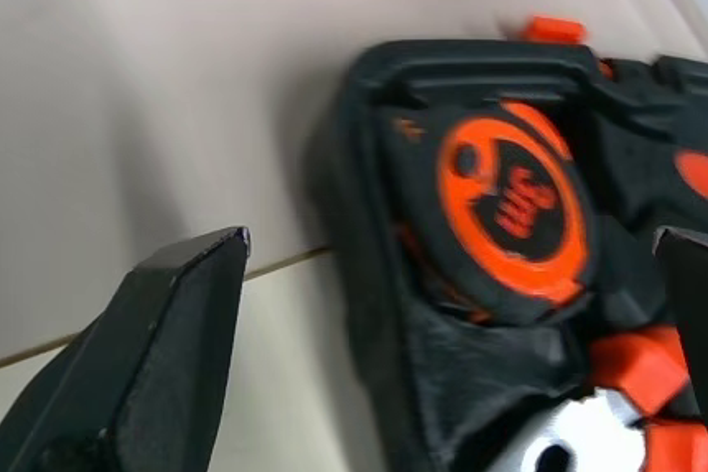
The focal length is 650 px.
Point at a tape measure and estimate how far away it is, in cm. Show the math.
Pixel: (491, 199)
Edges: (465, 108), (527, 325)
Size in pixels = √((527 - 465)² + (325 - 108)²) = 226 px
Physical size ≈ 5.4 cm
Depth = focal length × physical size / size in pixels = 650 × 5.4 / 226 = 15.5 cm
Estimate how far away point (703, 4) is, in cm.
31.9
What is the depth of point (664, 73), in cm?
22.6
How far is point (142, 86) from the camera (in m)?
0.15
